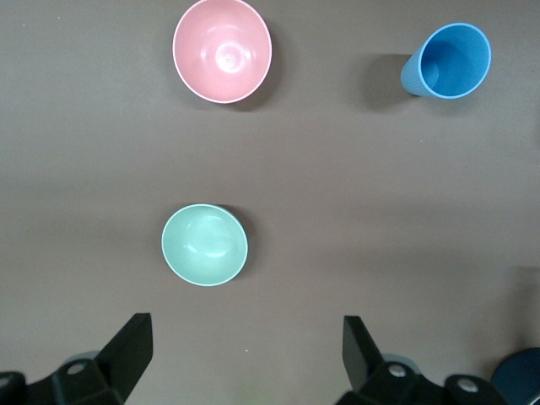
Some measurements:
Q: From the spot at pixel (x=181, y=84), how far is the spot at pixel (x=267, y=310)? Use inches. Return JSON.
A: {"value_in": 16.0}
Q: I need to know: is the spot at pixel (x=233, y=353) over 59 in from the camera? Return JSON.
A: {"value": false}
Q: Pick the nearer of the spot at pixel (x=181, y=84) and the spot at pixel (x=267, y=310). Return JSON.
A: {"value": "spot at pixel (x=181, y=84)"}
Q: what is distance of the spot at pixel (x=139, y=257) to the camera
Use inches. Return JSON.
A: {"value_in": 22.6}
